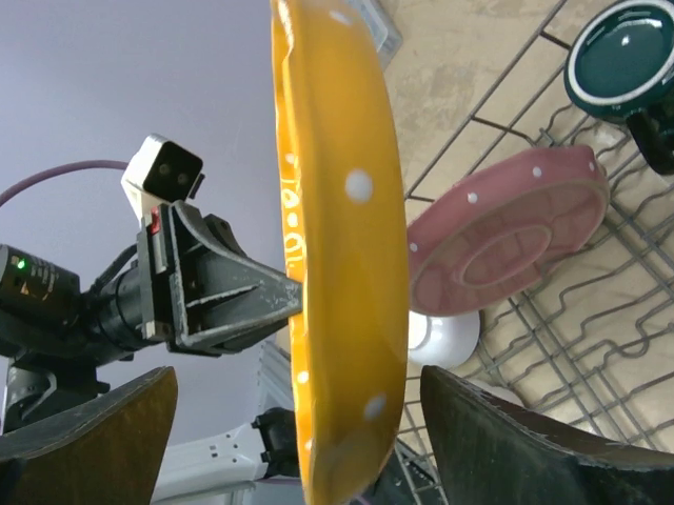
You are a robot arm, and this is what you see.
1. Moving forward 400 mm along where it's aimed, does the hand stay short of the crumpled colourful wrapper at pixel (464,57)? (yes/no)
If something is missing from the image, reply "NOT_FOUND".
NOT_FOUND
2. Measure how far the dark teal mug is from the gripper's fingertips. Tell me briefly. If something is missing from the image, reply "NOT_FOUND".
Approximately 319 mm.
